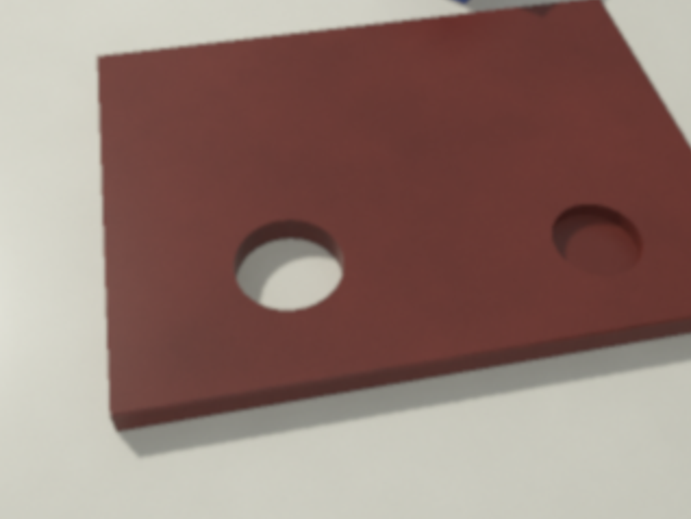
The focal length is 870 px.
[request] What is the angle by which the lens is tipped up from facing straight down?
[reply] Around 36 degrees
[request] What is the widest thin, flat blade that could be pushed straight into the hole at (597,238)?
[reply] Around 2.6 cm
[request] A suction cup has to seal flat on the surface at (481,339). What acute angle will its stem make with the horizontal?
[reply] Around 88 degrees
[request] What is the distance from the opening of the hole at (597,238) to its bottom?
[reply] Around 0.5 cm
